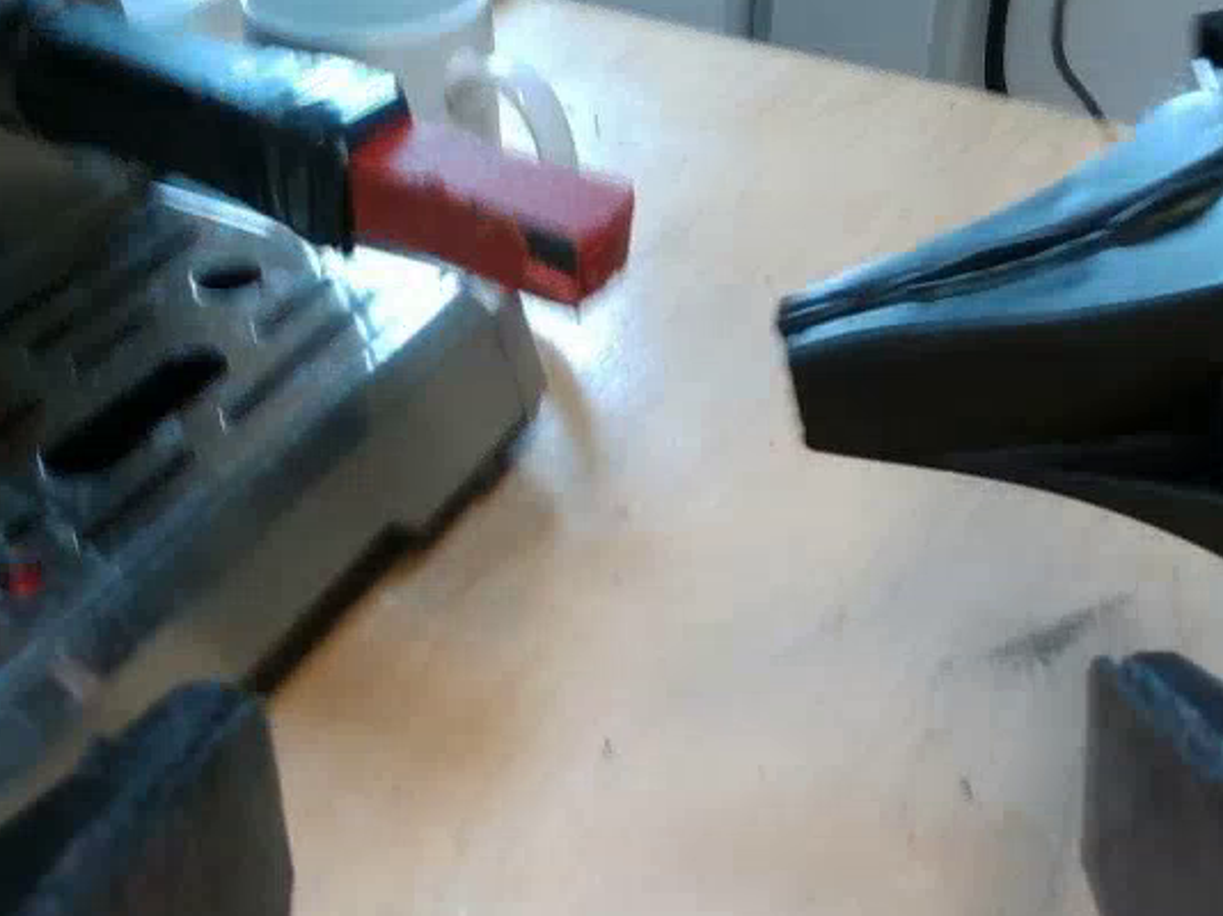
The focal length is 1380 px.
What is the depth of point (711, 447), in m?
0.428
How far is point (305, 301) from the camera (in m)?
0.382
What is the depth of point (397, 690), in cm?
35.2
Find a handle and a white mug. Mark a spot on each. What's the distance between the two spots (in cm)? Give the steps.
Handle: pixel (509, 79), depth ≈ 43.6 cm
White mug: pixel (436, 56), depth ≈ 43.5 cm
Gap across the image ≈ 2.4 cm
Depth gap = 43.6 - 43.5 = 0.1 cm
Total distance = √(gap across the image² + depth gap²) = √(2.4² + 0.1²) = 2.4 cm
